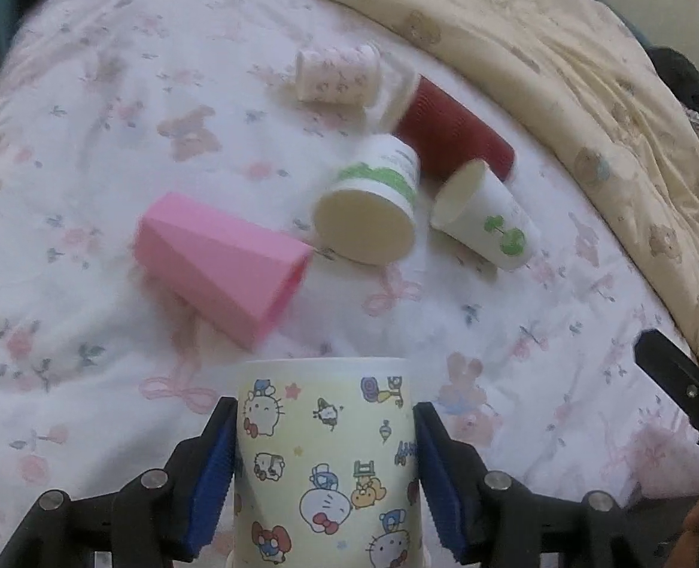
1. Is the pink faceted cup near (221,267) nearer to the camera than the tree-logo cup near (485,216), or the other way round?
the pink faceted cup
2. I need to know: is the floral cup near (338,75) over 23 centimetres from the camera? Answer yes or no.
yes
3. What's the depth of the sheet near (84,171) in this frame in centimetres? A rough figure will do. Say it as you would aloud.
twenty-three centimetres
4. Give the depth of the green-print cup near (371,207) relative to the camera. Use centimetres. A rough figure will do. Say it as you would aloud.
twenty-three centimetres
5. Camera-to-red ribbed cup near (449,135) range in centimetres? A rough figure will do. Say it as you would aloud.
twenty-nine centimetres
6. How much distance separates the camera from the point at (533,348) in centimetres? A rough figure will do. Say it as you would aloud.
thirty centimetres
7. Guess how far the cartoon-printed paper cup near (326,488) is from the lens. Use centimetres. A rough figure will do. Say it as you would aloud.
eight centimetres
